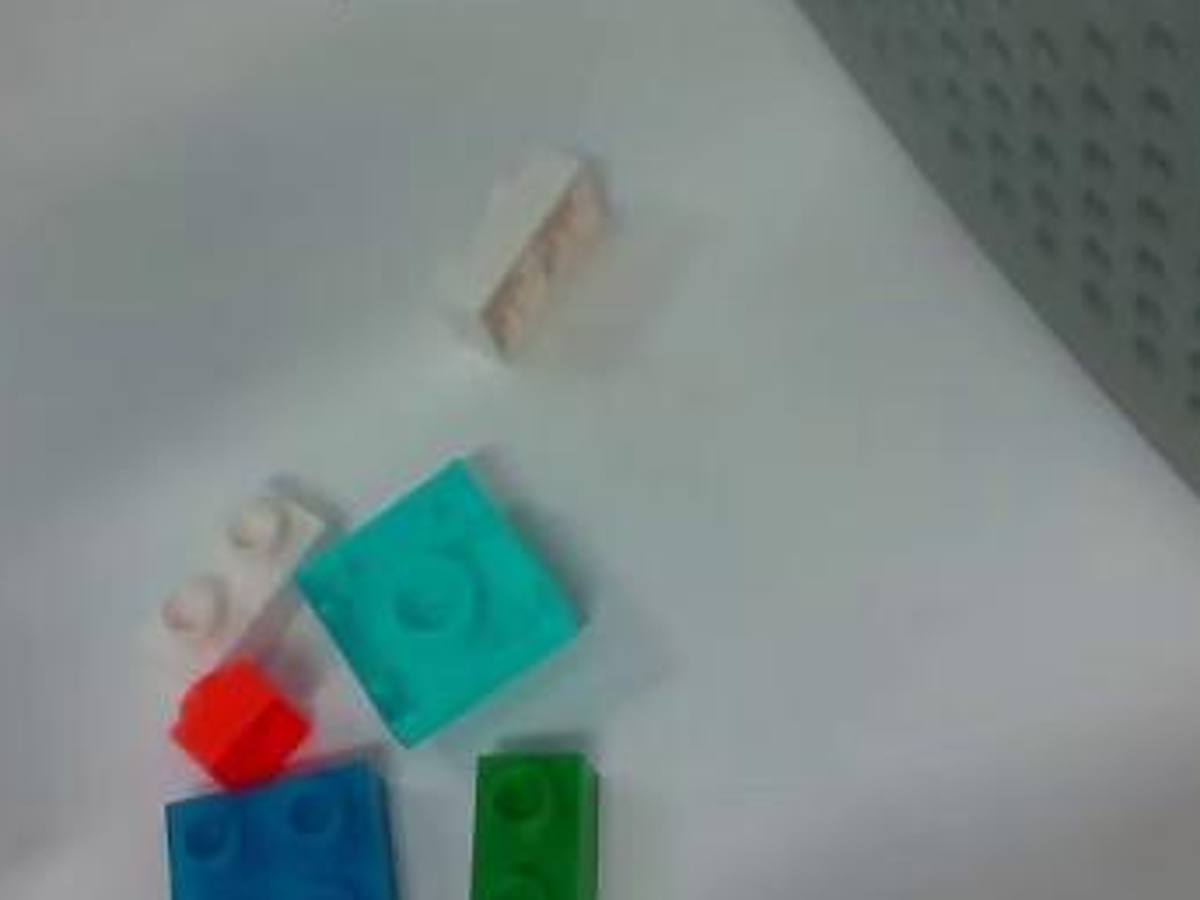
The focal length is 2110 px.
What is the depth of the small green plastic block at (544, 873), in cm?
29.4
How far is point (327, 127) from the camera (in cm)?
37.3
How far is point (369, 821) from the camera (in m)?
0.30
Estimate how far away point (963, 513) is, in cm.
30.5
